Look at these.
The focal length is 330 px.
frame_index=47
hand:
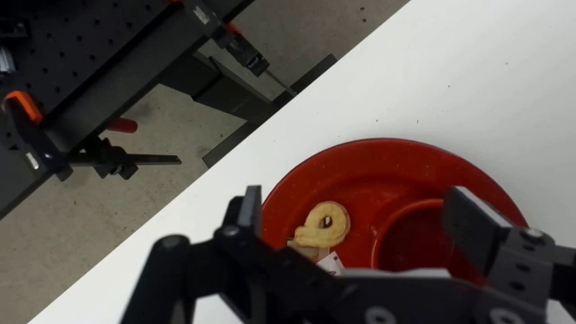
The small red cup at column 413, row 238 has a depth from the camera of 31 centimeters.
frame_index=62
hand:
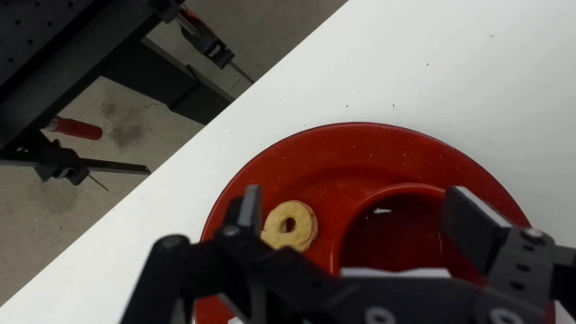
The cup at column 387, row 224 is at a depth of 26 centimeters.
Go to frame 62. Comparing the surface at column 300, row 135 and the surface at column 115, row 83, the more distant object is the surface at column 115, row 83.
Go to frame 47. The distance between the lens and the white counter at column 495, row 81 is 30 centimeters.
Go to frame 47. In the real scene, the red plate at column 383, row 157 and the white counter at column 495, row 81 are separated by 12 centimeters, point to point.
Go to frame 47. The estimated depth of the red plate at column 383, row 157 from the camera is 31 centimeters.
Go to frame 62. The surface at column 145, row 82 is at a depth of 51 centimeters.
